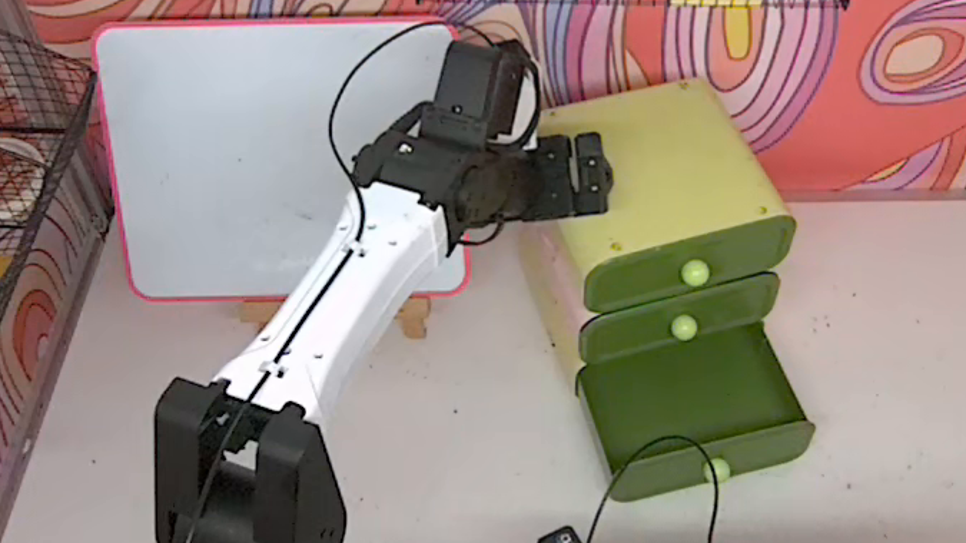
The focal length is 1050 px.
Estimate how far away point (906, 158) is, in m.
1.230
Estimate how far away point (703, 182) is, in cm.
93.5
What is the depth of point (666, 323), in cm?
96.7
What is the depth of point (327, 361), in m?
0.589
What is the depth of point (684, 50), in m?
1.116
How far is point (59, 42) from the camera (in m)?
1.073
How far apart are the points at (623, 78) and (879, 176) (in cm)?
34.8
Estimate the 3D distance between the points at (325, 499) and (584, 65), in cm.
67.3
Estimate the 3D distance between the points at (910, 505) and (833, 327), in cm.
20.6
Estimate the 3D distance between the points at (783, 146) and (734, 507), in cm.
44.9
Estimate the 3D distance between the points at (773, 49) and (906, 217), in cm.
28.3
